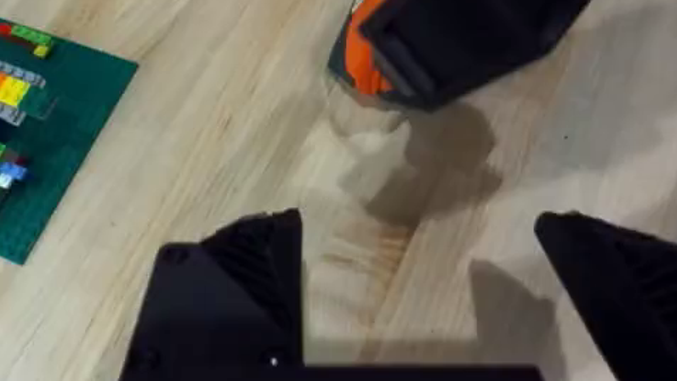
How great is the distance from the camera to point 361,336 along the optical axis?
30.7cm

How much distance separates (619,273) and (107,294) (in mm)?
284

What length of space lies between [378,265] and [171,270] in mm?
177

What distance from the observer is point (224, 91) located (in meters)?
0.364

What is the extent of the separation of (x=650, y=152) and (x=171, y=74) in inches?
12.89

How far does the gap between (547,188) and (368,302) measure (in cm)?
13.4

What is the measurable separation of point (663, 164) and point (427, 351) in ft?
0.627

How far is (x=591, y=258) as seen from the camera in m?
0.156

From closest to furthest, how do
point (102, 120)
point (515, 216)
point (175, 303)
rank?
1. point (175, 303)
2. point (515, 216)
3. point (102, 120)

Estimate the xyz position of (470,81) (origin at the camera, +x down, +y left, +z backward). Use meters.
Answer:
(-0.039, -0.047, -0.189)

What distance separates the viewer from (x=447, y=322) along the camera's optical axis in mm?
309

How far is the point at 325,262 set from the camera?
0.322m

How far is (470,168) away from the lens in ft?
1.120

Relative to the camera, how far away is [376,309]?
12.28 inches

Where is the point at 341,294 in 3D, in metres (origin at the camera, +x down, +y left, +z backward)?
(0.063, -0.001, -0.315)

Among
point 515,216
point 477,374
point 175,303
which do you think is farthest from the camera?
point 515,216

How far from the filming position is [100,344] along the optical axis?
30.7 cm

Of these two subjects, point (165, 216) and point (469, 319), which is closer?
point (469, 319)

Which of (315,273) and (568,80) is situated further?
(568,80)

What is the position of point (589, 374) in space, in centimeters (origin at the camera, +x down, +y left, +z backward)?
(10.2, -13.9, -29.8)

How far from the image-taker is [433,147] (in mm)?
347

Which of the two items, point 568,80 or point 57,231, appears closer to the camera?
point 57,231

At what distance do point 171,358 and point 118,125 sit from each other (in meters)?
0.264
